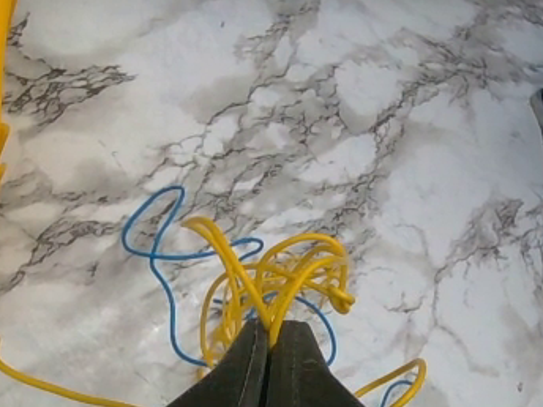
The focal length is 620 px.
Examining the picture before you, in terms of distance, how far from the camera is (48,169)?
29.3cm

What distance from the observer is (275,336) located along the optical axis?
0.128m

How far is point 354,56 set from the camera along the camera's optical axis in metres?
0.446

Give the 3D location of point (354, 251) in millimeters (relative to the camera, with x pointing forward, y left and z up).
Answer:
(364, -49, -29)

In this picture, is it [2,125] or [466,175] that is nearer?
[2,125]

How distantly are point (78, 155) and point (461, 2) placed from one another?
0.399 m

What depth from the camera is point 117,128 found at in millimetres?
321

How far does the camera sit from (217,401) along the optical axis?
3.59 inches

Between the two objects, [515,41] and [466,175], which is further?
[515,41]

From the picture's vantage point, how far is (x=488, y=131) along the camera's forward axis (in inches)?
19.35

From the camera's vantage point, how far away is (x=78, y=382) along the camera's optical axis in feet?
0.837

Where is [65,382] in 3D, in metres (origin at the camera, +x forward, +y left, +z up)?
(0.253, 0.085, -0.074)

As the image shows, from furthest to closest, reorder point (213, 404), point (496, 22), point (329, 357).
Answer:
point (496, 22)
point (329, 357)
point (213, 404)

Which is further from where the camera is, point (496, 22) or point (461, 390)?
point (496, 22)

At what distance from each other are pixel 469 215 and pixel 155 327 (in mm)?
251

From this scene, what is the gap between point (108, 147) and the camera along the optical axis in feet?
1.029

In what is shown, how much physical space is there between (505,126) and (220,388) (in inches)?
18.45

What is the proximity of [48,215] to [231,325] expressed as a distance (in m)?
0.098

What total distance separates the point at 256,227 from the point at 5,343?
139mm

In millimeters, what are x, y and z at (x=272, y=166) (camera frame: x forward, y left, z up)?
(361, -1, 21)

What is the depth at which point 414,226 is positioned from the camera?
399 mm

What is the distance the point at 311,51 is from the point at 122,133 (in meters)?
0.160

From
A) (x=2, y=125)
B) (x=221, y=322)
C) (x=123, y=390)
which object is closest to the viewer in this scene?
(x=2, y=125)
